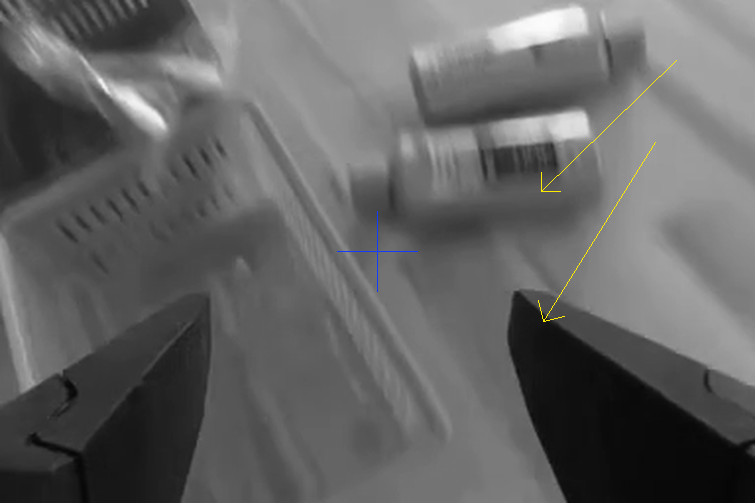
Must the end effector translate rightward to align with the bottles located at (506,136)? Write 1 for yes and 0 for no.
1
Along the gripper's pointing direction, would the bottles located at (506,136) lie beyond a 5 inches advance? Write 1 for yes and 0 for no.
1
